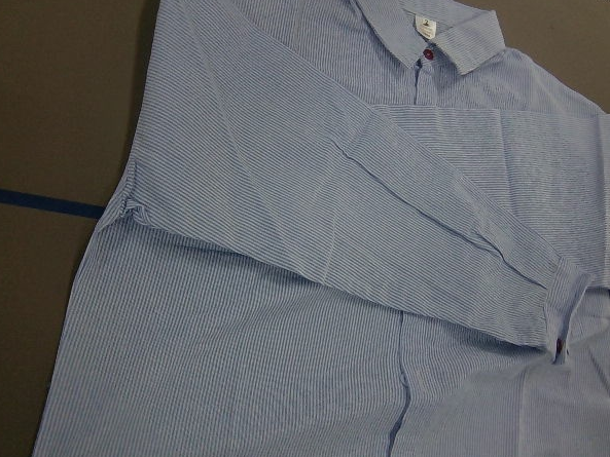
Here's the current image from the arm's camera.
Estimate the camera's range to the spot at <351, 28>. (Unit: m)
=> 0.473
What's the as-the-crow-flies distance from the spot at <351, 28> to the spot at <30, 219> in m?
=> 0.336
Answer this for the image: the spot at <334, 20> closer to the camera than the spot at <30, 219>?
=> no
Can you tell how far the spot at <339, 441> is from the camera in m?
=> 0.380
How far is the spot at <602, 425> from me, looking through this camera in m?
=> 0.477
